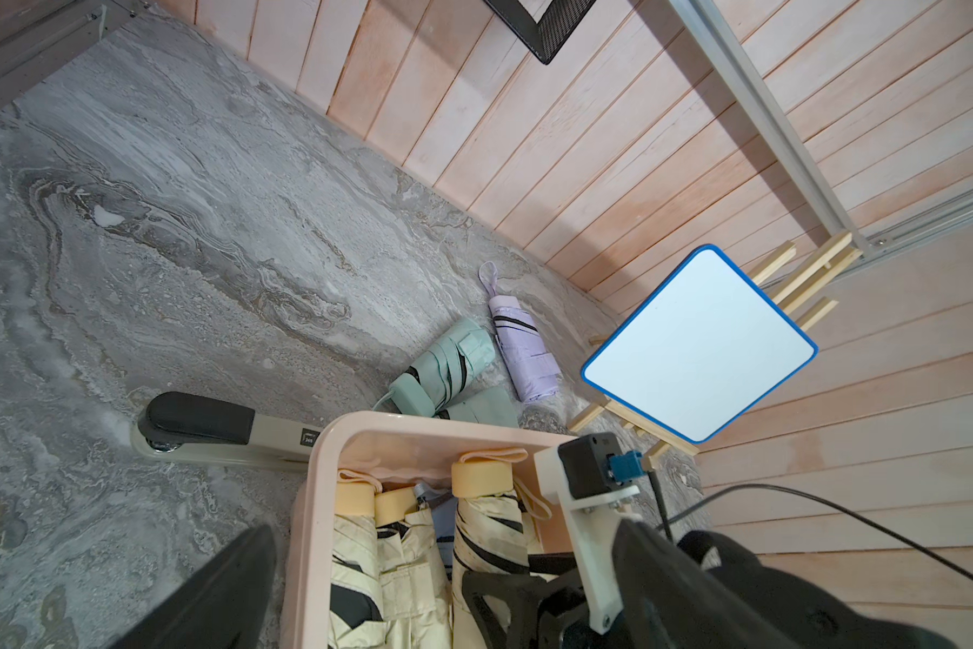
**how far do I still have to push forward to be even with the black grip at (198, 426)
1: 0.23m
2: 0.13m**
2

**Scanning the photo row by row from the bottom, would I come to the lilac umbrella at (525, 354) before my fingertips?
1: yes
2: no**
2

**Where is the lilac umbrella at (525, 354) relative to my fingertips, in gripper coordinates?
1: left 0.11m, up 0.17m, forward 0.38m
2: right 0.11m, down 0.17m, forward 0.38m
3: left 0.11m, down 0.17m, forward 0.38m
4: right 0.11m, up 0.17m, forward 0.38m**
2

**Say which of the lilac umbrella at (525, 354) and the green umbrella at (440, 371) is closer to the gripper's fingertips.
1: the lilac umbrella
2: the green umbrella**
2

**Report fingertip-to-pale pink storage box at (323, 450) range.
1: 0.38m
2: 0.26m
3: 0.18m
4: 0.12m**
4

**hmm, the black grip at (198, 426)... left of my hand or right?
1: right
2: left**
2

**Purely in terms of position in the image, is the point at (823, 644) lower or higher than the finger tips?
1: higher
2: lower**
2

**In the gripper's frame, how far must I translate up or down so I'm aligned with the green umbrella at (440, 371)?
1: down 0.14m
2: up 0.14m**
1

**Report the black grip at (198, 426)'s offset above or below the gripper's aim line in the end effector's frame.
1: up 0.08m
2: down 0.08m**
2

